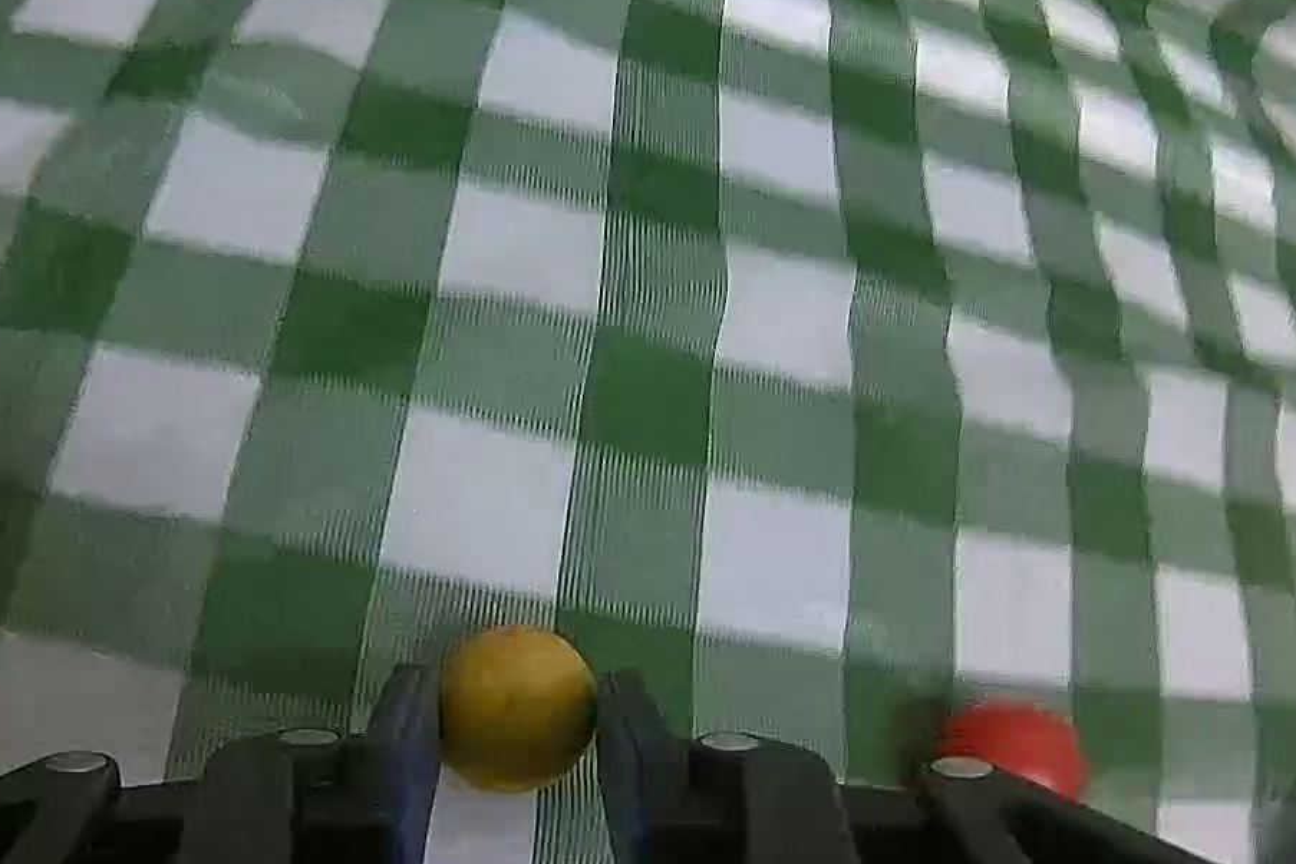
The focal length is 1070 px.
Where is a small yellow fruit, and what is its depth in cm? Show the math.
Pixel: (515, 691)
Edges: (516, 626), (516, 792)
Apparent size = 792 - 626 = 166 px
Actual size ≈ 2.4 cm
Distance from the camera = focal length · actual size / apparent size = 1070 · 2.4 / 166 = 15.5 cm
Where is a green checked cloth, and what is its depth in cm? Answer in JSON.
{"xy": [841, 101], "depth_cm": 28.4}
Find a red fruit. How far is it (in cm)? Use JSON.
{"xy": [1018, 735], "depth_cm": 18.7}
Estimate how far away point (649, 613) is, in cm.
19.9
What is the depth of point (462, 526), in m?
0.196
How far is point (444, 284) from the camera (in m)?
0.218
